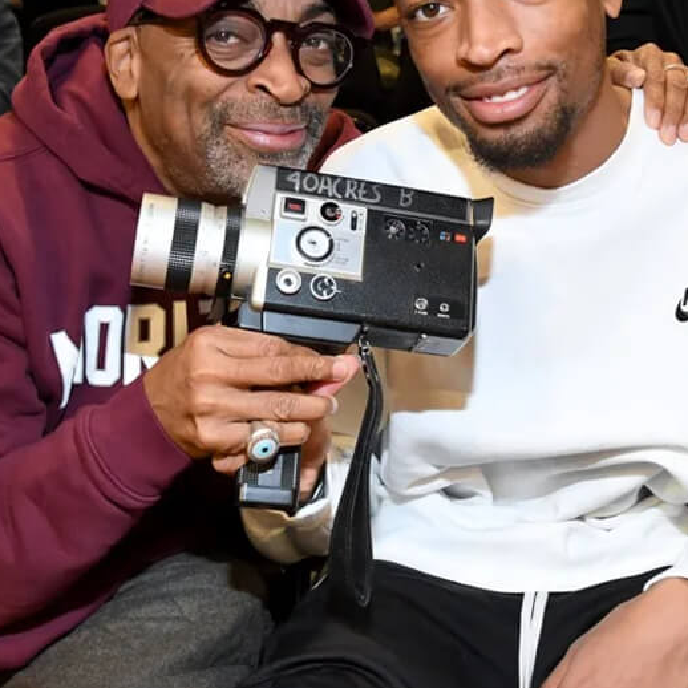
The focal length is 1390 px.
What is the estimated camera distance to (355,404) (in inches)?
60.4

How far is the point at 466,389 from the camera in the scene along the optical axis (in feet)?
4.72

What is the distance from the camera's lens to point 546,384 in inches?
55.7

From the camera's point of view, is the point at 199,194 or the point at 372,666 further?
the point at 199,194

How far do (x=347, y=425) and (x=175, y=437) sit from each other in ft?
1.06

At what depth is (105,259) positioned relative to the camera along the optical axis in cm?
152

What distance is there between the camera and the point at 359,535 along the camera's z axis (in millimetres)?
1266

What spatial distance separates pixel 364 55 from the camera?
3434 mm

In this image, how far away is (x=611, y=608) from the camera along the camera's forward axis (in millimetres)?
1376

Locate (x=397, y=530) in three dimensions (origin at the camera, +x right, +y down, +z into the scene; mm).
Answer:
(57, 197, 1476)

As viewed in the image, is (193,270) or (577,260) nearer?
(193,270)

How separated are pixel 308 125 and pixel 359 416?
0.33 metres

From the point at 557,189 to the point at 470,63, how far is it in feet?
0.60

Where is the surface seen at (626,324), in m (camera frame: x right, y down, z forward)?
(0.29, -0.02, 1.41)

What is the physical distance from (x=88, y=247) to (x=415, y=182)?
362 millimetres

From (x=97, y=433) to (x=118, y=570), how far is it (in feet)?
0.93

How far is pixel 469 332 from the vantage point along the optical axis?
1190 millimetres

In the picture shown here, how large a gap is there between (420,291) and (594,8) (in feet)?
1.38

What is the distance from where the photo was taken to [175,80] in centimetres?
152

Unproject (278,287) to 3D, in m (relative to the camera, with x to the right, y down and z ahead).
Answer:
(-0.05, -0.05, 1.15)
